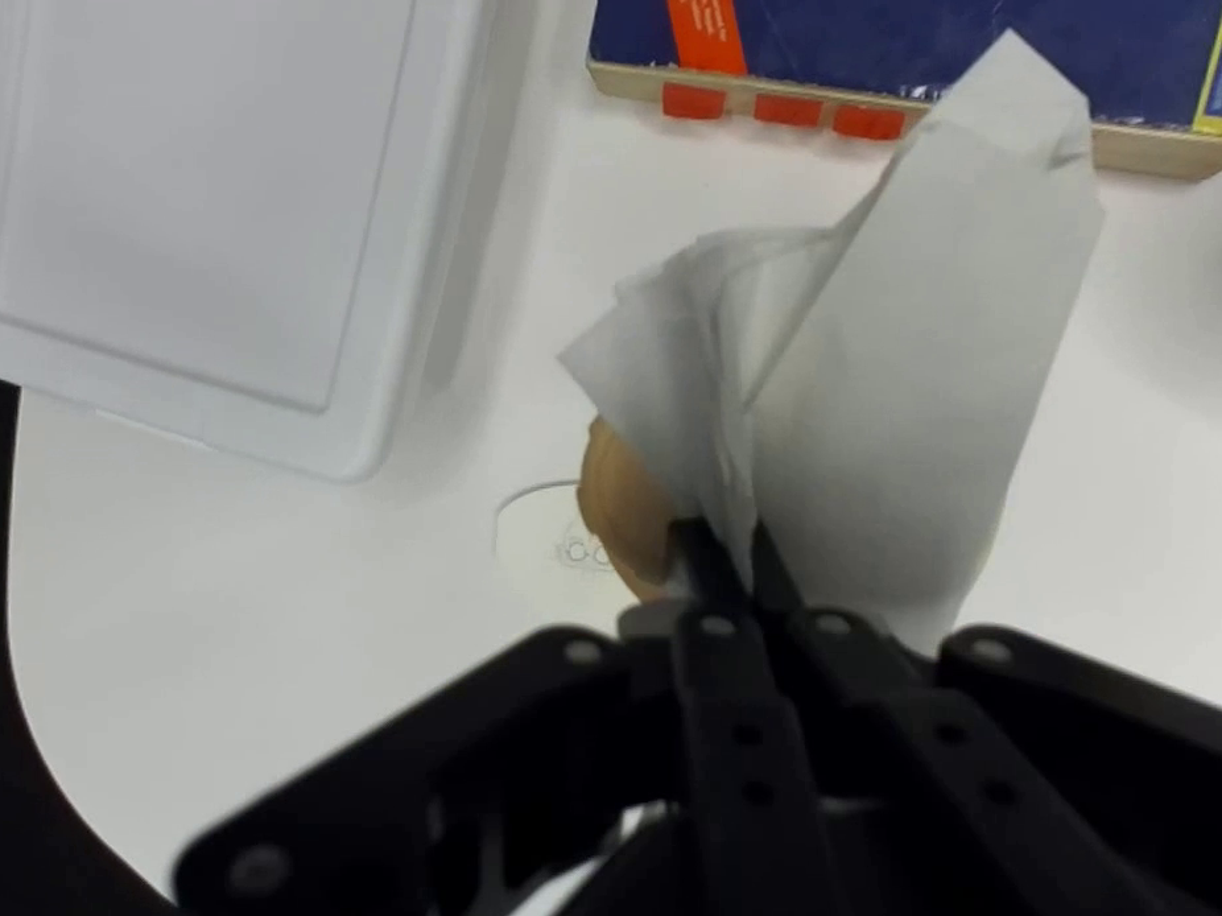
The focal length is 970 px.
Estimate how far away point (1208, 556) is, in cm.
38.5
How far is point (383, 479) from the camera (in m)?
0.483
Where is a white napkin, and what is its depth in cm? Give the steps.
Location: (814, 367)
Edge pixels: (709, 521), (1100, 207)
Size in pixels = √((1100 − 709)² + (521 − 207)²) = 501 px
Real size ≈ 8.4 cm
Depth = focal length × real size / size in pixels = 970 × 8.4 / 501 = 16.3 cm
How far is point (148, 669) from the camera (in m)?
0.538
